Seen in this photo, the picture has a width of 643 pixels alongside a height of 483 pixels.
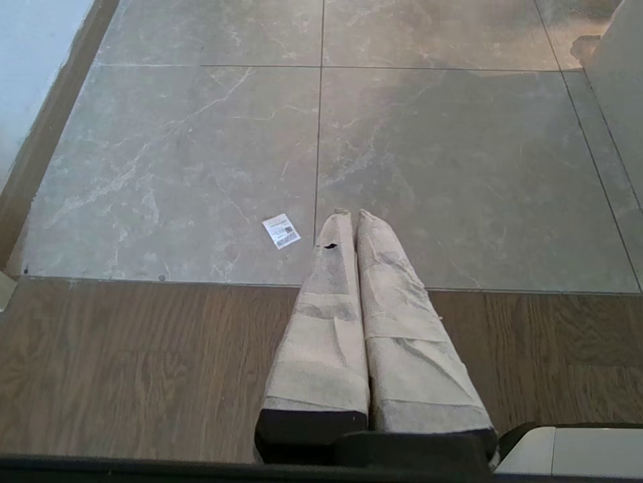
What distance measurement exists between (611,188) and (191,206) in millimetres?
892

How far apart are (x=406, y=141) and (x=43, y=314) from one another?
82.2cm

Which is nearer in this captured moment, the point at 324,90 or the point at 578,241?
the point at 578,241

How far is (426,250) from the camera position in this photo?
0.859m

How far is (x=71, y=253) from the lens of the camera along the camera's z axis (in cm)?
83.5

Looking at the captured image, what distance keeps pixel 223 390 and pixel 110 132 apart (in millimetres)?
669

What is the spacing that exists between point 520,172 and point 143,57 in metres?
0.988

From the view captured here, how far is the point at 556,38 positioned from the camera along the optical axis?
1200 mm

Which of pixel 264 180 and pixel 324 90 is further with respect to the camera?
pixel 324 90

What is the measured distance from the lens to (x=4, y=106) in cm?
82.8

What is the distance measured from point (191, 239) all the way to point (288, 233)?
193 mm

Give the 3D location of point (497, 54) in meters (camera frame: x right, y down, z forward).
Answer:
(0.464, -0.494, 1.165)

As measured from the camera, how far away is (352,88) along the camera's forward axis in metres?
1.094

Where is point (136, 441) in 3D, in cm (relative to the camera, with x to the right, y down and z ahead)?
(-29.2, 31.3, 66.6)

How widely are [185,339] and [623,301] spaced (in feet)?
2.634

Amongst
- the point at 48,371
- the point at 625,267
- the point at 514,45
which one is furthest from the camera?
the point at 514,45

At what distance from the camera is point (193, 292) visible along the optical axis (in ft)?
2.627

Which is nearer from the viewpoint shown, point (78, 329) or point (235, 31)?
point (78, 329)

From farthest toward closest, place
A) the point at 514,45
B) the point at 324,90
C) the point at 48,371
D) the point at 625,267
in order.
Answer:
the point at 514,45 > the point at 324,90 > the point at 625,267 > the point at 48,371

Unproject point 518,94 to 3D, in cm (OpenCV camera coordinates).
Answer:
(48.5, -36.2, 108.9)

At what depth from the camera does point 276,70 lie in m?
1.127

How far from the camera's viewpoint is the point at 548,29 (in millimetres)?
1219

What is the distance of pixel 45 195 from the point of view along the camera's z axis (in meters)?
0.904
